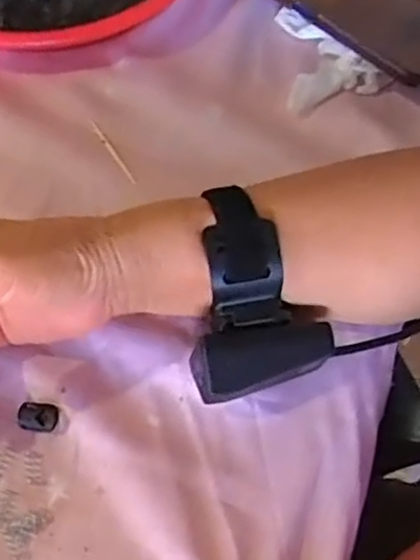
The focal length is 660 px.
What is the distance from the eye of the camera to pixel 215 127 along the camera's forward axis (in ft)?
1.378

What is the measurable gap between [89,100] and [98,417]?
205 mm

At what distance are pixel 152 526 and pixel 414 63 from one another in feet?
1.067

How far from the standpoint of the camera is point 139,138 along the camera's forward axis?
41.5cm

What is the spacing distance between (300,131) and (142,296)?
0.164 m

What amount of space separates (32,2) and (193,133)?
0.141 metres

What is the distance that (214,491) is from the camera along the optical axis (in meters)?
0.339

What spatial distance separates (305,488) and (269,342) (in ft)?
0.259

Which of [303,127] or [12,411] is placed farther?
[303,127]

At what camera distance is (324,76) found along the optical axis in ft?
1.454

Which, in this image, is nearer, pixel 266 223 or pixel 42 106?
pixel 266 223

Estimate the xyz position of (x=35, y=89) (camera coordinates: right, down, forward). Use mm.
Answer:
(-115, -126, 426)

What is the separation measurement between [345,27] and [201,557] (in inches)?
13.21

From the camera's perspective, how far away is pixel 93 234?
12.25 inches

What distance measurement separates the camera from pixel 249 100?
433 millimetres

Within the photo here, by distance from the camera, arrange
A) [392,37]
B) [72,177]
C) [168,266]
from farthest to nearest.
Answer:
[392,37]
[72,177]
[168,266]

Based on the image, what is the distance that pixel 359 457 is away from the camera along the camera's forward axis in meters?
0.359

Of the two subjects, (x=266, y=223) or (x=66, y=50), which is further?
(x=66, y=50)

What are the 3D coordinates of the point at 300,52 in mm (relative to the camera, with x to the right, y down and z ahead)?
(60, -154, 460)

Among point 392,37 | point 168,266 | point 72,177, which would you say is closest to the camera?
point 168,266

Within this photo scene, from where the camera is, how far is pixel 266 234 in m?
0.329

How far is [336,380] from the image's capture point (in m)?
0.369

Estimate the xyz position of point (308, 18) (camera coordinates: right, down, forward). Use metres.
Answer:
(0.064, -0.174, 0.450)
